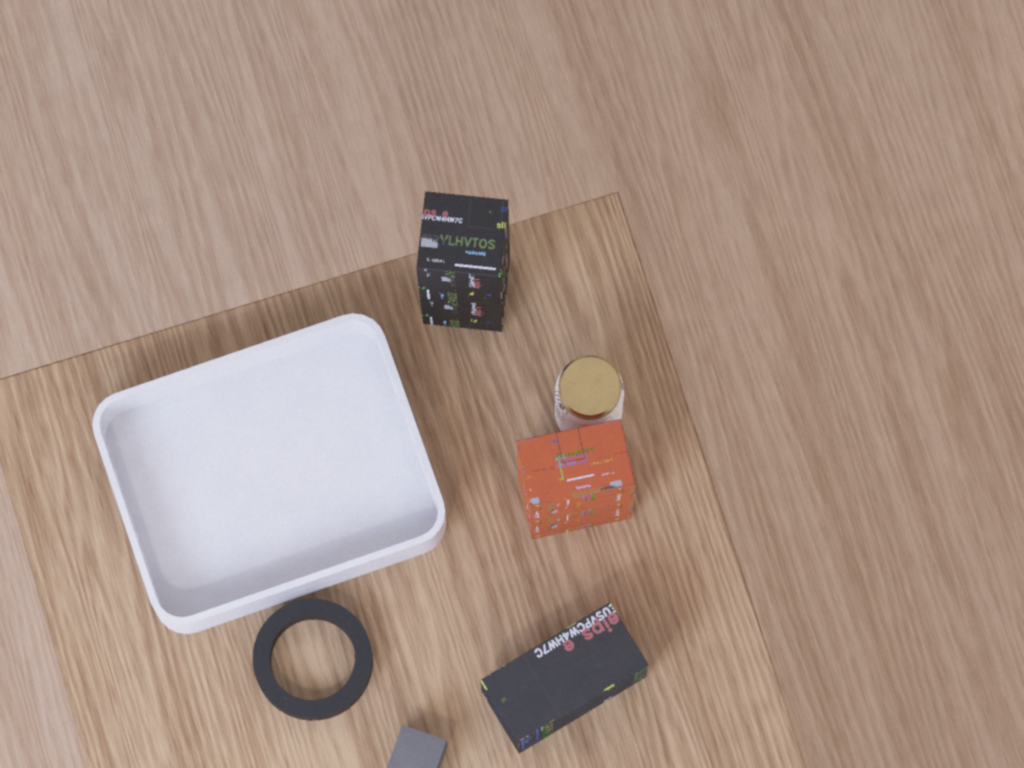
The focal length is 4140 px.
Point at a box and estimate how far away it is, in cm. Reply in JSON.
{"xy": [564, 677], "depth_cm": 362.6}
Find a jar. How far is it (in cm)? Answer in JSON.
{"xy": [588, 393], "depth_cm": 364.3}
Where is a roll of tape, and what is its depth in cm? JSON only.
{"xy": [288, 620], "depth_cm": 369.5}
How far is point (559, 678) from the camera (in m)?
3.626
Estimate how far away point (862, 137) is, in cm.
460.6
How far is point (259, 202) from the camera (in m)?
4.595
